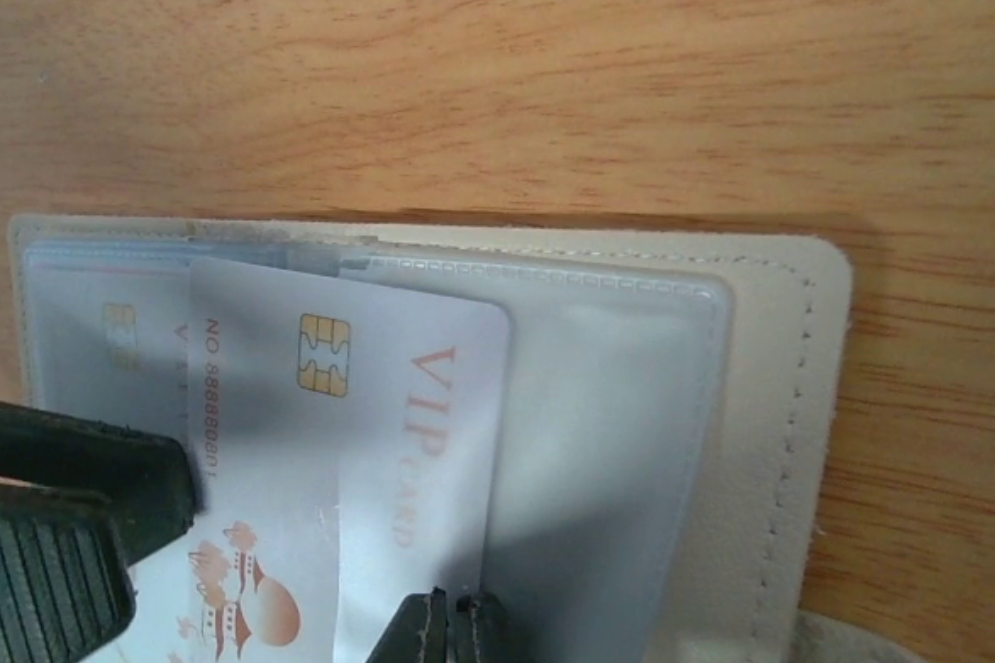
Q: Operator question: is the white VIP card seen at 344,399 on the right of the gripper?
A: nope
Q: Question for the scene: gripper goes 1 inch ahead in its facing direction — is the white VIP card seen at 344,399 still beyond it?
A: nope
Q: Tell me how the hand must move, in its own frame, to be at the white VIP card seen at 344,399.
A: 0.6 inches left, then 1.2 inches up, then 0.6 inches forward
